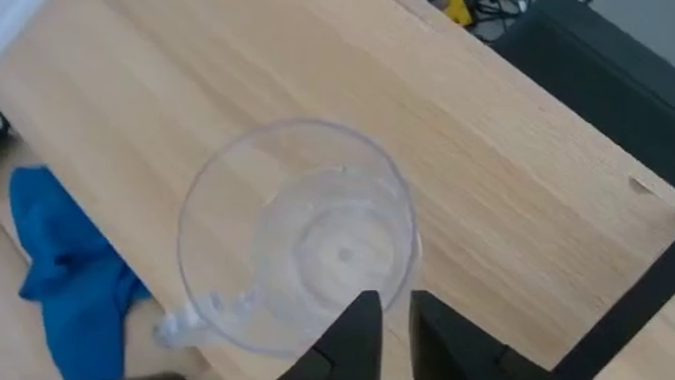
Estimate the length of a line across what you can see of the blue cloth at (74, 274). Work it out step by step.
Physical size ≈ 20.4 cm
Endpoints: (20, 167), (122, 368)
Apparent size = sqrt((122 - 20)^2 + (368 - 167)^2) = 225 px
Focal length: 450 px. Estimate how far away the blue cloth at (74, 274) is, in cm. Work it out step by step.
Depth = focal length * physical size / apparent size = 450 * 20.4 / 225 = 40.8 cm
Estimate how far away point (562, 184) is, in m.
0.202
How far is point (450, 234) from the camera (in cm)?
21.0
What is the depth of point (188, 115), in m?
0.249
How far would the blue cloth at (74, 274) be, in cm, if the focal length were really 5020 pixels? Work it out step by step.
Depth = focal length * physical size / apparent size = 5020 * 20.4 / 225 = 455.1 cm
